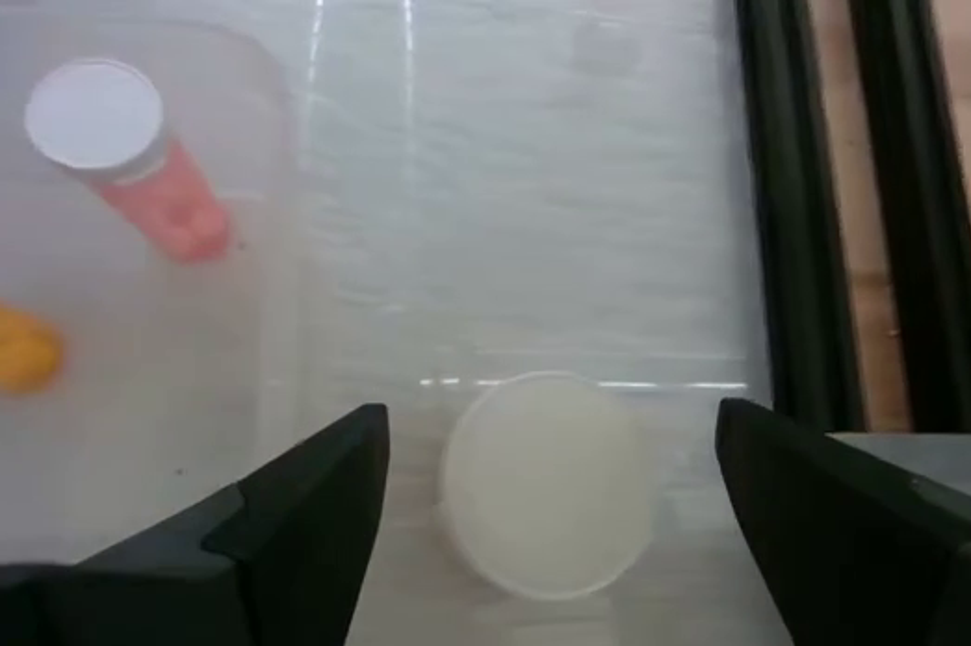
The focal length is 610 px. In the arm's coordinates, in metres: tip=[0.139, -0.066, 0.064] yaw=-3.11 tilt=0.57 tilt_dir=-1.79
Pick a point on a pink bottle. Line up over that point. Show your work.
Pink bottle: pixel (97, 130)
Spot straight below the gripper: (546, 436)
Error right in the image ≈ -0.096 m
Error up in the image ≈ 0.064 m
Image right, in the arm's axes = (cos(yaw), sin(yaw)) = (cos(-3.11), sin(-3.11)) = (-1.000, -0.032)
Image up, in the arm's axes = (-sin(yaw), cos(yaw)) = (0.032, -1.000)
Move = error right × image right + error up × image up = -0.096 × (-1.000, -0.032) + 0.064 × (0.032, -1.000) = (0.098, -0.061) m
Goal = tip + move = (0.139, -0.066) + (0.098, -0.061) = (0.237, -0.127) m
Length of the move = √(0.098² + (-0.061)²) = 0.115 m
Lined up before the move (within 0.02 m)? 0.115 ≥ 0.02, so no
